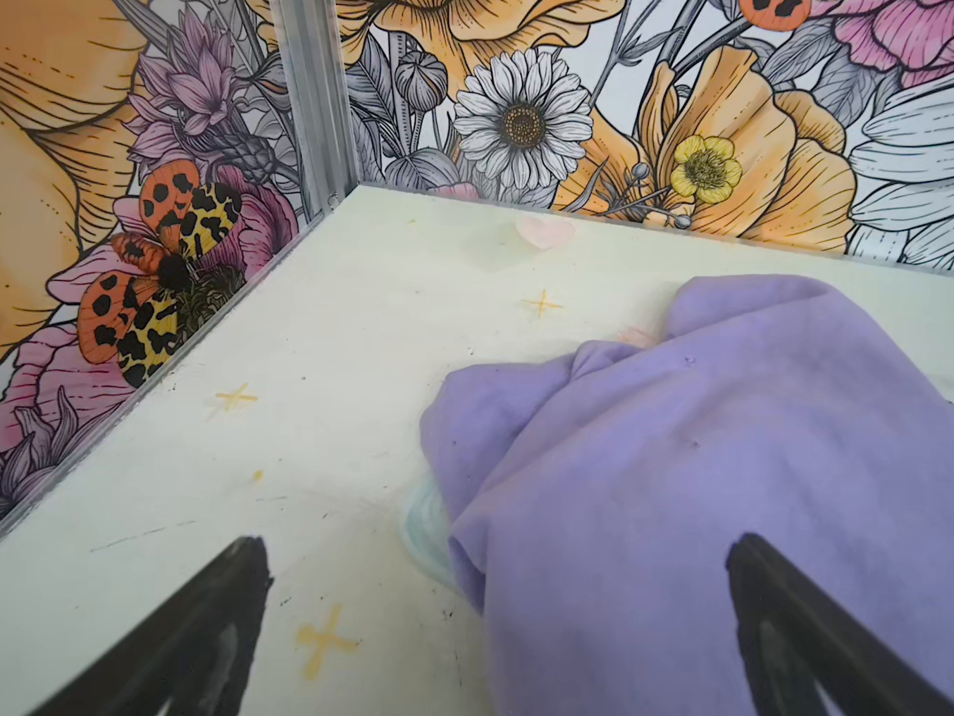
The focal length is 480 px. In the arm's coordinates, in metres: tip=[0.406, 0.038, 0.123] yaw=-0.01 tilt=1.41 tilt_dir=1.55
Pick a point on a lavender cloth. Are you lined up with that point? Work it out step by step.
Lavender cloth: at (612, 459)
Where the gripper would land if it went straight down: (487, 697)
Offset right in the picture ≈ 0.044 m
Offset up in the picture ≈ 0.060 m
Picture right, in the arm's axes = (cos(yaw), sin(yaw)) = (cos(-0.01), sin(-0.01)) = (1.000, -0.010)
Picture up, in the arm's axes = (-sin(yaw), cos(yaw)) = (0.010, 1.000)
Move = offset right × picture right + offset up × picture up = 0.044 × (1.000, -0.010) + 0.060 × (0.010, 1.000) = (0.045, 0.060) m
New position = tip + move = (0.406, 0.038) + (0.045, 0.060) = (0.451, 0.098) m
Distance to move = √(0.045² + 0.060²) = 0.075 m
Lined up (within 0.02 m)? 0.075 ≥ 0.02, so no
